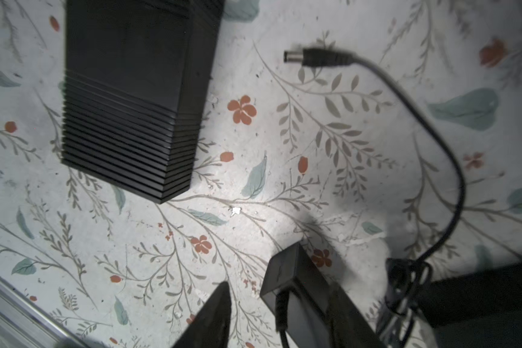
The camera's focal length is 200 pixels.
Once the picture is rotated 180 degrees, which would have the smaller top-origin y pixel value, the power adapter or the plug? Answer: the power adapter
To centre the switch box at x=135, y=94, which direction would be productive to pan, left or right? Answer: left
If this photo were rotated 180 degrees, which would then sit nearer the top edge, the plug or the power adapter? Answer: the power adapter
